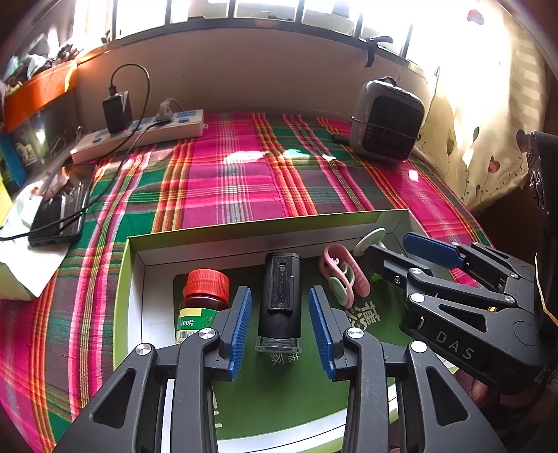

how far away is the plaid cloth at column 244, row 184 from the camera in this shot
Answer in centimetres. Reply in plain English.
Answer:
Roughly 22.6 cm.
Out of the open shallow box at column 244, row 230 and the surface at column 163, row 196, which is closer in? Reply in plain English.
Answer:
Should be the open shallow box at column 244, row 230.
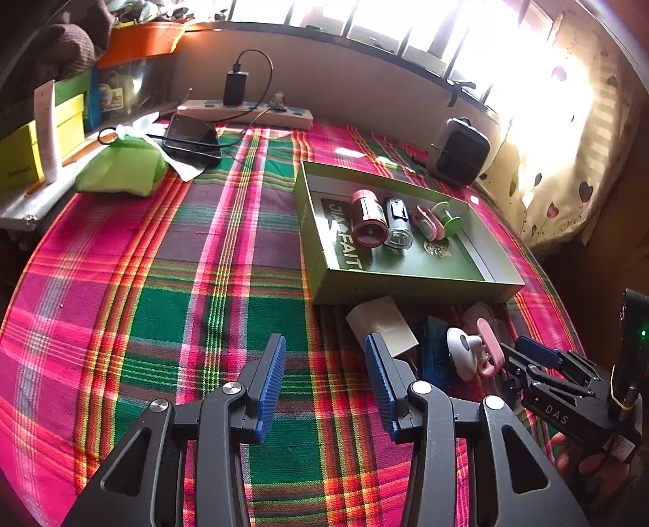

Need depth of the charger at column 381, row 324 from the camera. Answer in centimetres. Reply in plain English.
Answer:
Estimated at 14.7 cm.
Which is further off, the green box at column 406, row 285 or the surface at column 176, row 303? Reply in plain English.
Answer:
Looks like the green box at column 406, row 285.
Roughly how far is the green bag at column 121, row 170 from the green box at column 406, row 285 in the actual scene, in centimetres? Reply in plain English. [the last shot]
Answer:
Roughly 25.9 cm in a straight line.
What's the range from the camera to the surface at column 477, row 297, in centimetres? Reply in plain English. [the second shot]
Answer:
Depth: 20.3 cm.
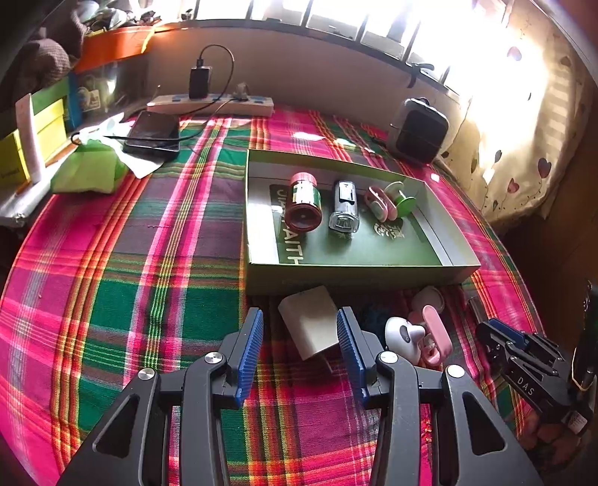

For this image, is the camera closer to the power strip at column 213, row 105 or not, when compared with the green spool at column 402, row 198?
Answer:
No
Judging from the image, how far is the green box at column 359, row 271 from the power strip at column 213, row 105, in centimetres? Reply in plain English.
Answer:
Somewhere around 39.9 cm.
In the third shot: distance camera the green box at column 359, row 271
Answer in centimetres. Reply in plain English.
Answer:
The camera is 14.9 cm from the green box at column 359, row 271.
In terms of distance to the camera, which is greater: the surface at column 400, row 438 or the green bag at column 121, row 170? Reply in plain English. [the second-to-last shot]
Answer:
The green bag at column 121, row 170, it's more distant.
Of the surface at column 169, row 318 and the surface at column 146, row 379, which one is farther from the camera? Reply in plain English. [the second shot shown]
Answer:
The surface at column 169, row 318 sits farther back.
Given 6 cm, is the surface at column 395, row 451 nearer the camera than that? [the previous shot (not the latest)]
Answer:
No
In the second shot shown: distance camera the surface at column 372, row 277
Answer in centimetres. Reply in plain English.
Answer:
Somewhere near 15.0 cm.
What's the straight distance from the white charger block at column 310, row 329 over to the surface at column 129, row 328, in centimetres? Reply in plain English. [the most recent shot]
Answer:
My estimate is 11.9 cm.
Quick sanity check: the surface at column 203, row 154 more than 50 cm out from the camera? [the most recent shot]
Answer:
No
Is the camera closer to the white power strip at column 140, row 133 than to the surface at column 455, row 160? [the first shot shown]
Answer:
Yes
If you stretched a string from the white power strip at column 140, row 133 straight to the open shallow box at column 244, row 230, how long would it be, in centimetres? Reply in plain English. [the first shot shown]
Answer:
~27.2 cm
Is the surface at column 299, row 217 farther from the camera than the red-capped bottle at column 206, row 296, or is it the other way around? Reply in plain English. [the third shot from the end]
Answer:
That's the surface at column 299, row 217.
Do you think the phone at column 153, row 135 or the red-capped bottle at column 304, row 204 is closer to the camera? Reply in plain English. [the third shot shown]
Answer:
The red-capped bottle is closer to the camera.
